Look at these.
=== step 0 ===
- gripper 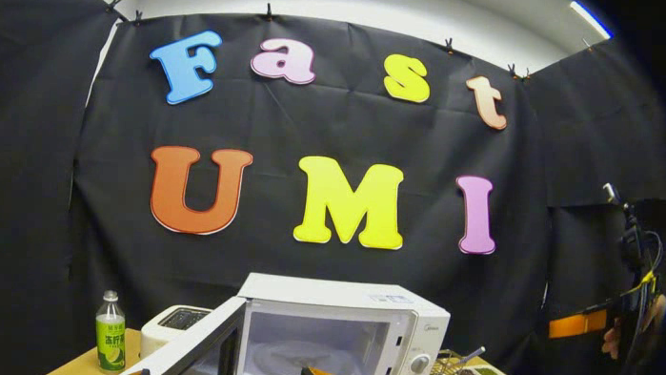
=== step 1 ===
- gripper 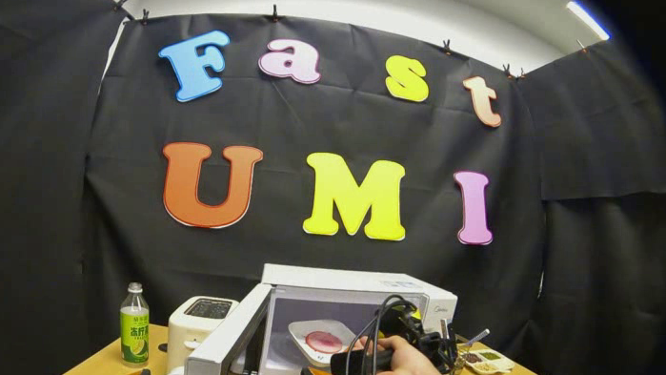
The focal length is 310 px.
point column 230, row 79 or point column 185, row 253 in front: point column 185, row 253
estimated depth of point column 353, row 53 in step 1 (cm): 106.0
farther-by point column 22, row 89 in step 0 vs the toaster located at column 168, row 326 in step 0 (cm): 8.7
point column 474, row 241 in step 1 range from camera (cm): 101.1
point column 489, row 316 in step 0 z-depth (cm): 91.9
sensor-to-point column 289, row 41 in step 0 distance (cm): 96.7
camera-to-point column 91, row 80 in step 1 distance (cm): 72.9
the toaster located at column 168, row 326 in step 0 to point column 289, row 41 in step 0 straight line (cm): 103.6
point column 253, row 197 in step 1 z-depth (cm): 87.3
